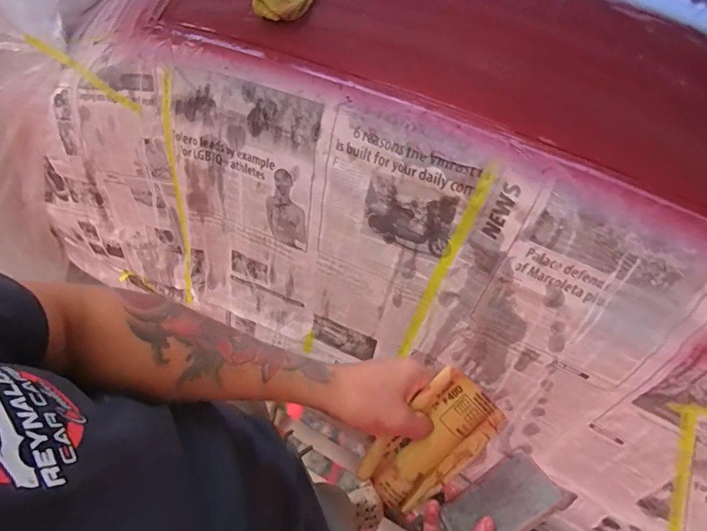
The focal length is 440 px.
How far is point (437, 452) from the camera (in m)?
0.418
